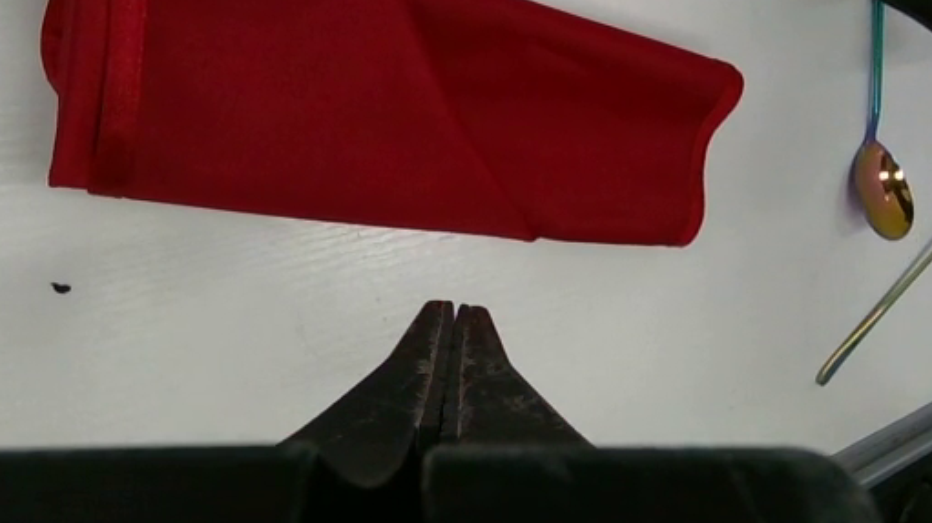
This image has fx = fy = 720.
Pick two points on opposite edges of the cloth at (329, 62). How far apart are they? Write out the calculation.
True size: about 23.7 cm
Edges: (46, 14), (715, 128)
Size in pixels = sqrt((715 - 46)^2 + (128 - 14)^2) = 679 px
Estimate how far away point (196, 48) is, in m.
0.186
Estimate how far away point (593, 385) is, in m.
0.334
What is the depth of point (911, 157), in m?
0.412
